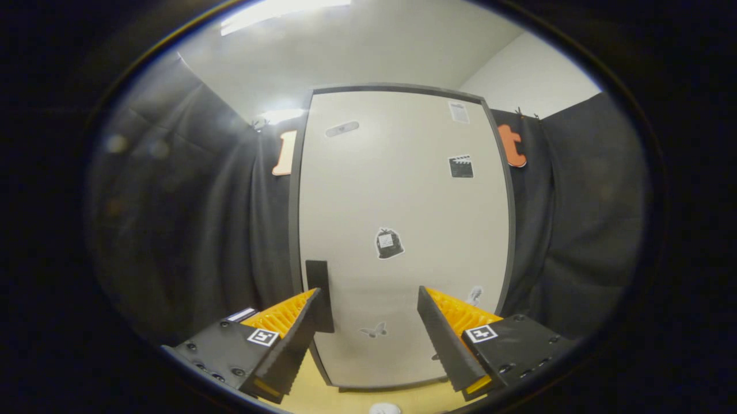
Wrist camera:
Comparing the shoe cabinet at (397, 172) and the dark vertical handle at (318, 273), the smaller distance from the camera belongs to the dark vertical handle.
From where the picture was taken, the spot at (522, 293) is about 703 mm away.
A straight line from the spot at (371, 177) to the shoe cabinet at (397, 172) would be 39 mm long.
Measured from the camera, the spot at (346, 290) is 257 mm away.
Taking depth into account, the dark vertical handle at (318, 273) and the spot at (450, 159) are 278 mm apart.
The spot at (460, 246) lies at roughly 263 mm from the camera.
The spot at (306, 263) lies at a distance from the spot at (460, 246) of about 226 mm.
